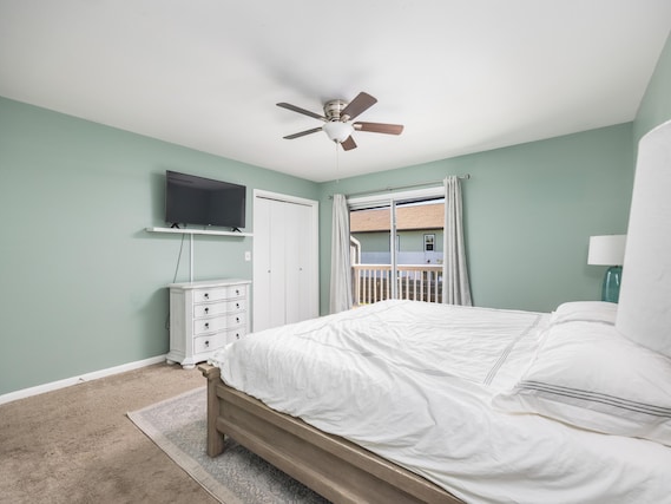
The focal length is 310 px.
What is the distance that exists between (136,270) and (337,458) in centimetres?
300

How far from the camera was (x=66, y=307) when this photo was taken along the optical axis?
2.95m

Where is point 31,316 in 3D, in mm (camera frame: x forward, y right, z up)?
(2780, -2617, -560)

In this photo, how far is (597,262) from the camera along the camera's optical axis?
7.98 ft

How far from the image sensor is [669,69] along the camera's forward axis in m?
1.74

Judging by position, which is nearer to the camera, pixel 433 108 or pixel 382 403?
pixel 382 403

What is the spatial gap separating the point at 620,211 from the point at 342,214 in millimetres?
3416

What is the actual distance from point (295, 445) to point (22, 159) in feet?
10.6

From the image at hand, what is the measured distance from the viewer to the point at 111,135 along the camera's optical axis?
3192 mm

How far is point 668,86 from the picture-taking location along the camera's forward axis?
1.78 metres

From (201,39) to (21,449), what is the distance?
278cm

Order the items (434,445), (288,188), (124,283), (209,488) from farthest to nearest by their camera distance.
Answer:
(288,188)
(124,283)
(209,488)
(434,445)

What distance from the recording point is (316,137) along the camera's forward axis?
11.0 ft

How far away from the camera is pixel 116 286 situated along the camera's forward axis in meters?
3.23

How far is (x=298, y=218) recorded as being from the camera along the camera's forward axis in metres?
5.17

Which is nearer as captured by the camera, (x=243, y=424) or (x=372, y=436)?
(x=372, y=436)

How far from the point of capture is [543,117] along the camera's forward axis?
2.79 meters

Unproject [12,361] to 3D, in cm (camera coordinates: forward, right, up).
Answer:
(268, -267, -91)

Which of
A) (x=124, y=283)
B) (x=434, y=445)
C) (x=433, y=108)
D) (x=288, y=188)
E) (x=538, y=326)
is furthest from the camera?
(x=288, y=188)

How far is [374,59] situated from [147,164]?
8.93ft

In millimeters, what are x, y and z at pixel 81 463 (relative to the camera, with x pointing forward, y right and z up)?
(1878, -1484, -1243)

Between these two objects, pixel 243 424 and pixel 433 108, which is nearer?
pixel 243 424

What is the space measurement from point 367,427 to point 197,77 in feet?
8.26
